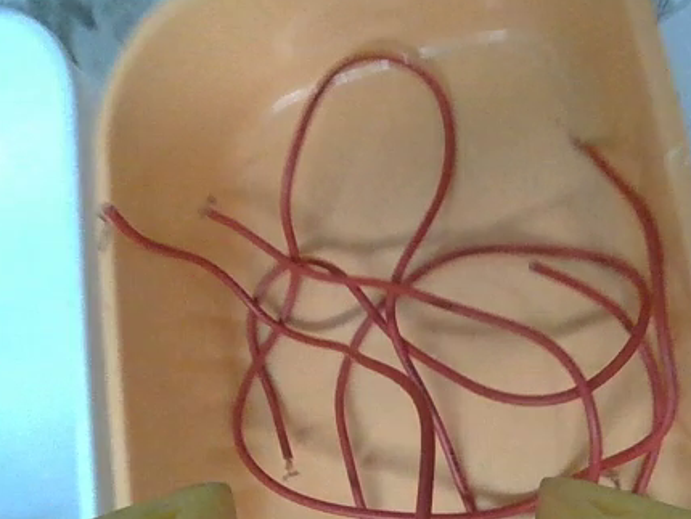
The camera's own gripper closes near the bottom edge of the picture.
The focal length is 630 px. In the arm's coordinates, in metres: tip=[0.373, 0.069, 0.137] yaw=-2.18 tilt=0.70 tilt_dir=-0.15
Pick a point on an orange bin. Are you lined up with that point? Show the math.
Orange bin: at (166, 66)
Where the gripper would land if it went straight down: (510, 441)
Offset right in the picture ≈ -0.096 m
Offset up in the picture ≈ 0.121 m
Picture right, in the arm's axes = (cos(yaw), sin(yaw)) = (cos(-2.18), sin(-2.18)) = (-0.572, -0.820)
Picture up, in the arm's axes = (-sin(yaw), cos(yaw)) = (0.820, -0.572)
Move = offset right × picture right + offset up × picture up = -0.096 × (-0.572, -0.820) + 0.121 × (0.820, -0.572) = (0.154, 0.010) m
Goal = tip + move = (0.373, 0.069) + (0.154, 0.010) = (0.527, 0.079) m
Distance to move = √(0.154² + 0.010²) = 0.154 m
Lined up (within 0.02 m)? 0.154 ≥ 0.02, so no
